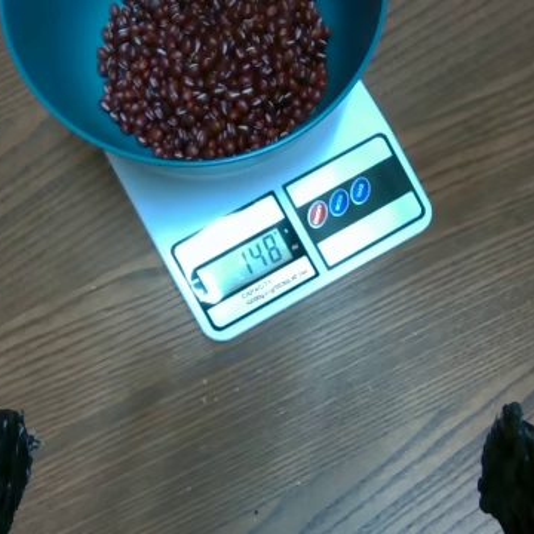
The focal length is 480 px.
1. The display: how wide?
About 20 millimetres
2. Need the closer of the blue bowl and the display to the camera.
The blue bowl
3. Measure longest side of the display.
About 52 millimetres
